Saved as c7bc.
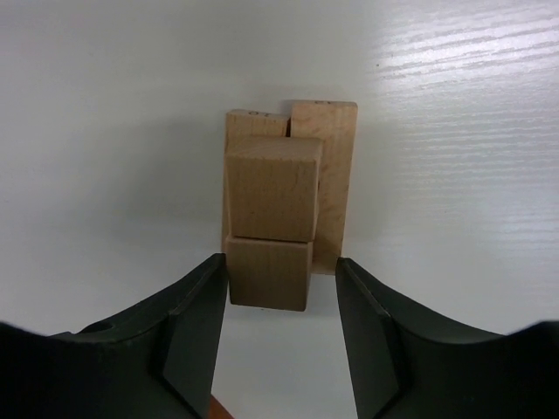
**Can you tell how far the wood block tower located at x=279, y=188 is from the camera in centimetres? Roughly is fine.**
Roughly 11 centimeters.

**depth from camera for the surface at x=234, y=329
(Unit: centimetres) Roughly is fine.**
Roughly 20 centimeters.

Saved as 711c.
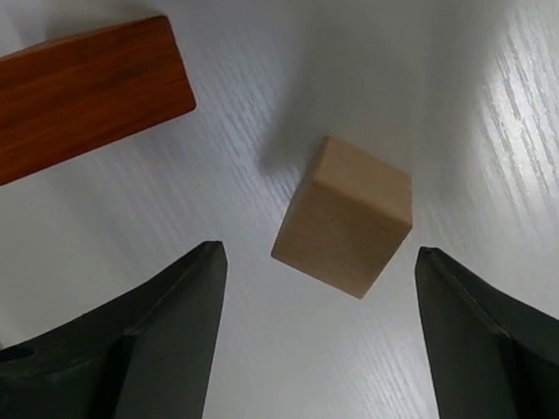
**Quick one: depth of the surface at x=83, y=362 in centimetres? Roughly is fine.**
Depth: 7 centimeters.

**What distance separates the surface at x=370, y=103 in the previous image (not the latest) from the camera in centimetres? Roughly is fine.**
14 centimeters from the camera.

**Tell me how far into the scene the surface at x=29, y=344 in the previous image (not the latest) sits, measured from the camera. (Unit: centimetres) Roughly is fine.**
The surface at x=29, y=344 in the previous image (not the latest) sits about 4 centimeters away.

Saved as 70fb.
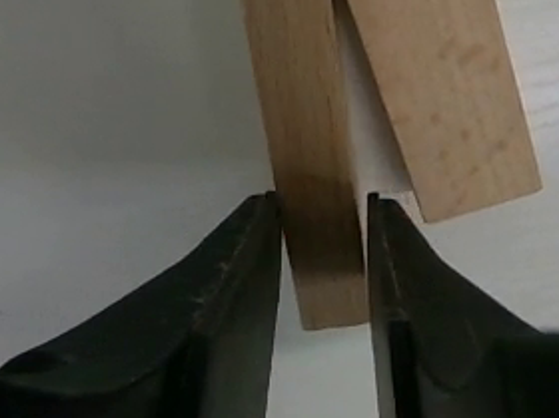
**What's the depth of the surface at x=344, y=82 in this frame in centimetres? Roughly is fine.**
Close to 15 centimeters.

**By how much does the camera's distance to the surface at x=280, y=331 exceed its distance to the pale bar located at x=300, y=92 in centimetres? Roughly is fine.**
The surface at x=280, y=331 is farther by 6 centimeters.

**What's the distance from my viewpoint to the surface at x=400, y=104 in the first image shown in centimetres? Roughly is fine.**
Somewhere near 14 centimeters.

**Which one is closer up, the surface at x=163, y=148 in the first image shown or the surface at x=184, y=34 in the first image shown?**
The surface at x=184, y=34 in the first image shown.

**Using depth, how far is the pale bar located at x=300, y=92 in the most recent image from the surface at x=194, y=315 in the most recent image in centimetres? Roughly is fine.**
roughly 5 centimeters

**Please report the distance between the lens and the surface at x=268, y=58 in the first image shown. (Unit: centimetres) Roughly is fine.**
I'd estimate 14 centimeters.

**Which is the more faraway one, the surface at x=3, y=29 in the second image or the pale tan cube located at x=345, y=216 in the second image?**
Farther: the surface at x=3, y=29 in the second image

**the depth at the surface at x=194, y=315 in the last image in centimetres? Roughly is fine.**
Depth: 9 centimeters.

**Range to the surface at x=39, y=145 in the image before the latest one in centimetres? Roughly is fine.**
Looks like 14 centimeters.

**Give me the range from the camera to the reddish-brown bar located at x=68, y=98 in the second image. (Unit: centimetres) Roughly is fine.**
I'd estimate 14 centimeters.

